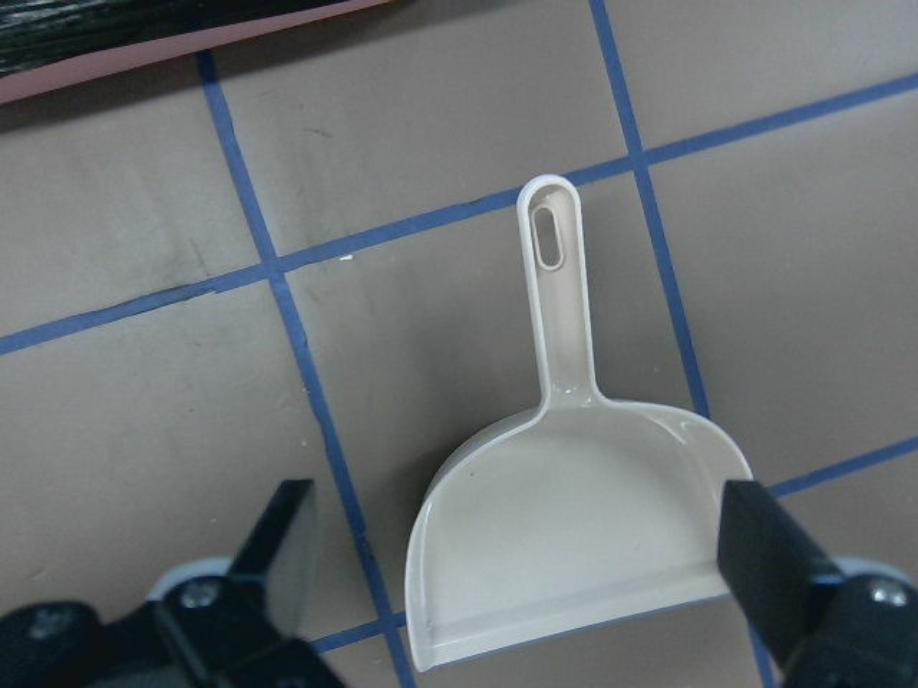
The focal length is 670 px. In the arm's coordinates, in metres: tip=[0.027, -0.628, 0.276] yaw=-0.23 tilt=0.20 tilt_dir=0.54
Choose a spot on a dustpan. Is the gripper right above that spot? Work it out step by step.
Dustpan: at (568, 519)
Where the gripper would land: (437, 375)
Error right in the picture ≈ 0.084 m
Error up in the picture ≈ -0.097 m
Picture right, in the arm's axes = (cos(yaw), sin(yaw)) = (cos(-0.23), sin(-0.23)) = (0.974, -0.228)
Picture up, in the arm's axes = (-sin(yaw), cos(yaw)) = (0.228, 0.974)
Move = error right * picture right + error up * picture up = 0.084 * (0.974, -0.228) + (-0.097) * (0.228, 0.974) = (0.060, -0.114) m
New position = tip + move = (0.027, -0.628) + (0.060, -0.114) = (0.087, -0.742) m
Length of the move = sqrt(0.060^2 + (-0.114)^2) = 0.129 m
Lined up (within 0.02 m)? 0.129 >= 0.02, so no
